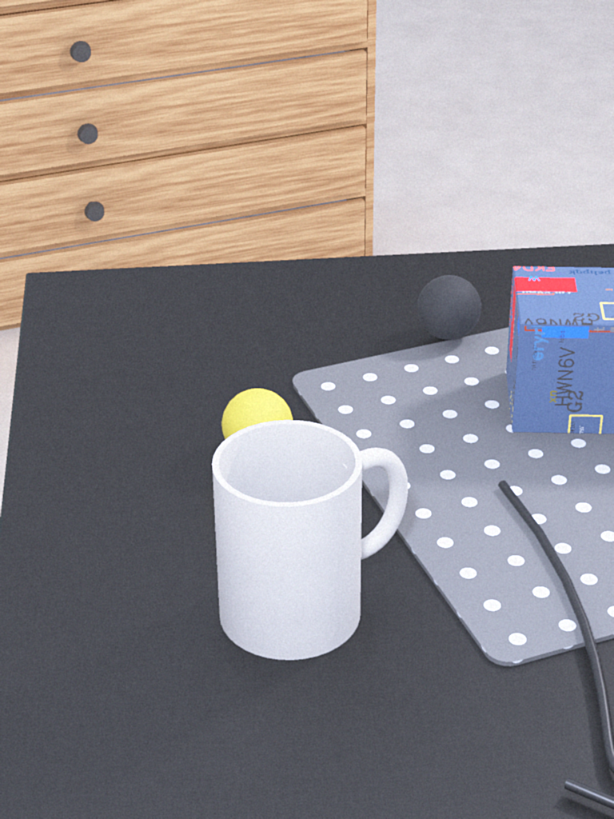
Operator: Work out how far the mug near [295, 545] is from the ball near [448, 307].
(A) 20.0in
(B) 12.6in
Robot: B
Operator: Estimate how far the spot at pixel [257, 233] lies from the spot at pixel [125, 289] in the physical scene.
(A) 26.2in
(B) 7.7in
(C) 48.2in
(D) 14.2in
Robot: C
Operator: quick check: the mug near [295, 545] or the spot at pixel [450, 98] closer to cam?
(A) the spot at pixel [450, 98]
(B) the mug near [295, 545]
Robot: B
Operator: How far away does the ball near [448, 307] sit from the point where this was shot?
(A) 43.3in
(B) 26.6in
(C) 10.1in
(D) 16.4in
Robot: A
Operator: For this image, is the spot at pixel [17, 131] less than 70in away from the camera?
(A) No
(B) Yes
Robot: A
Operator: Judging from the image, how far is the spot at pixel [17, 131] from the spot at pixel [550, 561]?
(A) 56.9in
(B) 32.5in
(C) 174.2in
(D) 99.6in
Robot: A
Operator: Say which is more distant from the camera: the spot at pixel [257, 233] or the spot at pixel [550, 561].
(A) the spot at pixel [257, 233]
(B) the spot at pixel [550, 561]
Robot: A
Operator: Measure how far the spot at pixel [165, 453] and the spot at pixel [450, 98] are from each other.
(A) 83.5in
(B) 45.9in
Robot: A
